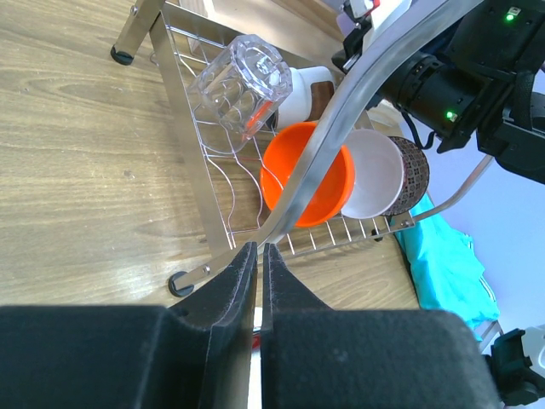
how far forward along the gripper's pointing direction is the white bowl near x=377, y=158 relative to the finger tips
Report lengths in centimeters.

22.7 cm

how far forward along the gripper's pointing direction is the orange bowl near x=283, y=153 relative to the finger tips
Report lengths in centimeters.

21.7 cm

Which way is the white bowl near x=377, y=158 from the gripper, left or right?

right

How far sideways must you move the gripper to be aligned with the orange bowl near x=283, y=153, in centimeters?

1.6 cm right

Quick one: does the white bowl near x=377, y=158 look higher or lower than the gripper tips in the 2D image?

higher

